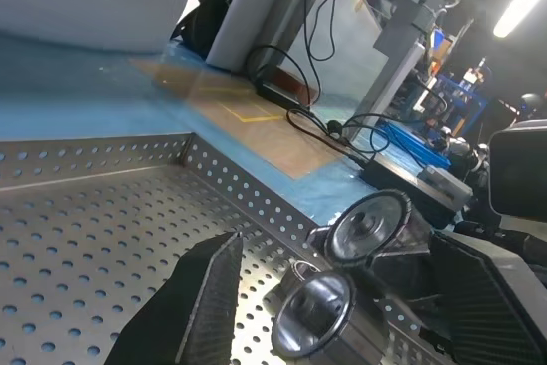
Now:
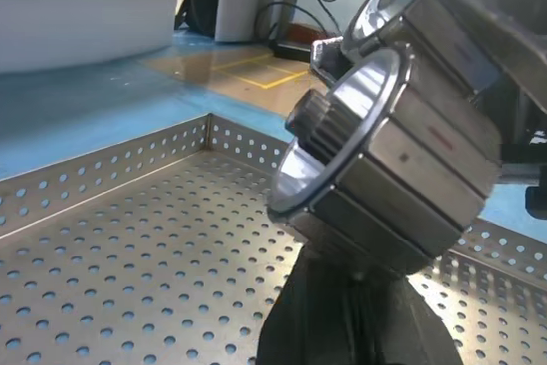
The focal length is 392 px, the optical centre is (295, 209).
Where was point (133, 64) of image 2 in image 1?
[123, 60]
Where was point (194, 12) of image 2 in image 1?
[192, 30]
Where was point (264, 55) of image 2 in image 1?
[247, 89]
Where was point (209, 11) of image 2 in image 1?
[207, 33]
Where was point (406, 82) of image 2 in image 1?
moved
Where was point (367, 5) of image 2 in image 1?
moved
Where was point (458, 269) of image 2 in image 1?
hidden
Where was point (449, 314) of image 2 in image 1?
out of view
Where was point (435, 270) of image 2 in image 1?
hidden
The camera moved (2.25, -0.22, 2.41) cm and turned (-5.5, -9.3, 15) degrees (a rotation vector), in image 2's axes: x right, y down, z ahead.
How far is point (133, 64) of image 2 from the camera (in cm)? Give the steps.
Same point in image 1: (123, 60)
Lens distortion: small
Without the rotation = (123, 60) rotated by (5.5, 9.3, -15) degrees = (153, 68)
Disparity in x = 153 − 133 = 20 px
Pixels from centre = 153 − 295 = -142 px
Depth = (focal length × move right − pixels from centre × move ahead) ÷ disparity = (392 × 2.25 − (-142) × 2.41) ÷ 20 = (882 − (-342.22)) ÷ 20 = 1224.22 ÷ 20 = 61.2 cm
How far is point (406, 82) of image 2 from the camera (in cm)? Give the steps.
Same point in image 1: it moved, so can't triangulate
Depth ≈ 5.7 cm
